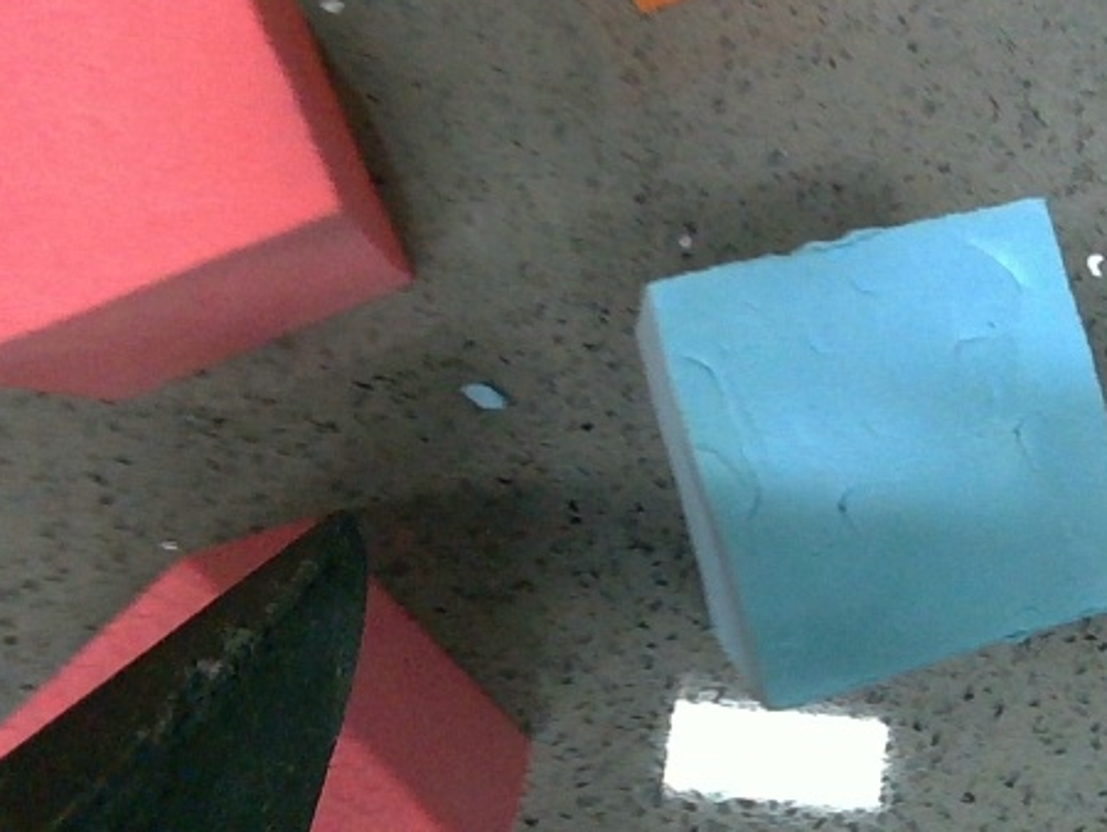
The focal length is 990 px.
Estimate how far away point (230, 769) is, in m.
0.08
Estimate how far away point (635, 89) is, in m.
0.20
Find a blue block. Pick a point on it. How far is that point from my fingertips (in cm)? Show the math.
Where the fingertips would meet: pixel (776, 552), depth ≈ 10.2 cm
Blue block: pixel (884, 419), depth ≈ 13.3 cm
Ahead = object depth - fingertip depth = 13.3 - 10.2 = 3.1 cm
Right of the fingertips ≈ 1.8 cm
Down from the fingertips ≈ -1.2 cm
Straight-line distance = √(ahead² + right² + down²) = √(3.1² + 1.8² + (-1.2)²) = 3.8 cm
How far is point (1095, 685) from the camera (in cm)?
19.4
